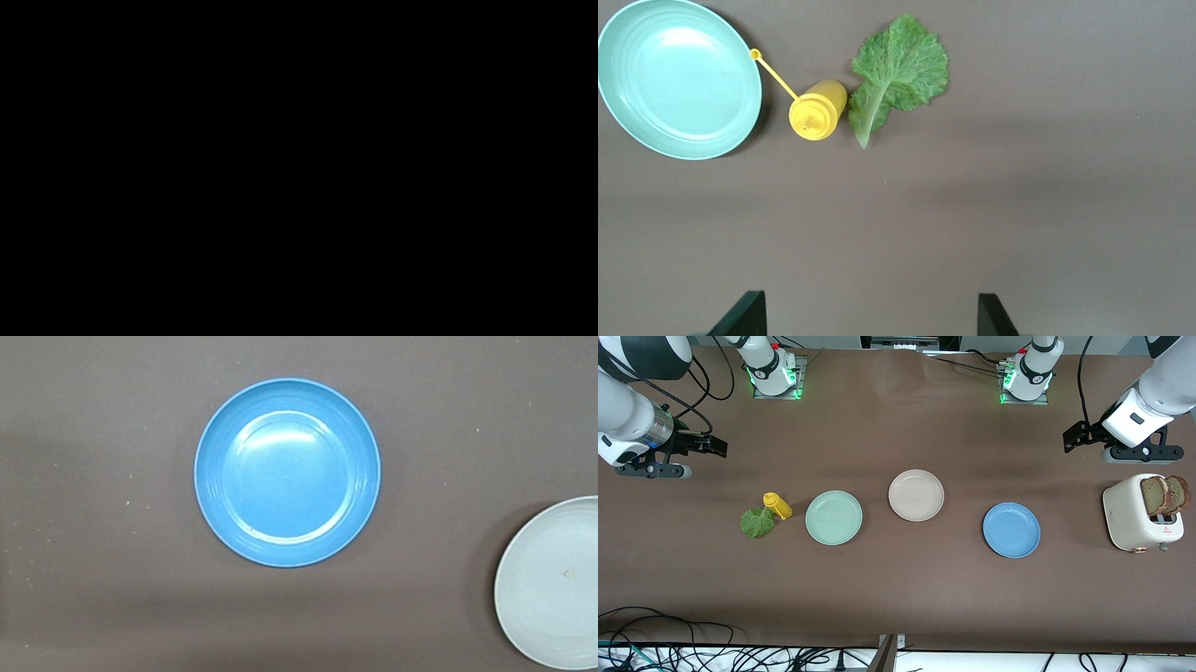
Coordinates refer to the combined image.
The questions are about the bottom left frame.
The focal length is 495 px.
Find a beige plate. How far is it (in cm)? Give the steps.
Pixel: (574, 583)
Endpoints: (572, 499), (572, 669)
Apparent span = 669 − 499 = 170 px
True span ≈ 19.3 cm
Depth = focal length × true span ÷ apparent span = 495 × 19.3 ÷ 170 = 56.2 cm
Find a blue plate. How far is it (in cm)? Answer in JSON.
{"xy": [288, 472], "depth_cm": 54.2}
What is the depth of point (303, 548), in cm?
55.2
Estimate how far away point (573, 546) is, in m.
0.55
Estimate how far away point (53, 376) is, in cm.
53.3
